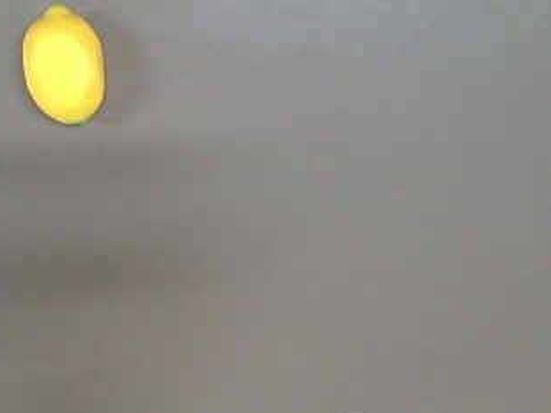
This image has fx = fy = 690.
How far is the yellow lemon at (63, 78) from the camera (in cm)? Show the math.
Physical size ~ 8.8 cm
Opposite edges: (63, 6), (63, 123)
Size in pixels = 123 - 6 = 117 px
Depth = focal length * physical size / size in pixels = 690 * 8.8 / 117 = 51.9 cm
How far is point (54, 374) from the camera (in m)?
0.62
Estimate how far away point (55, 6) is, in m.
0.53
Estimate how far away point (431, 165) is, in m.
0.57
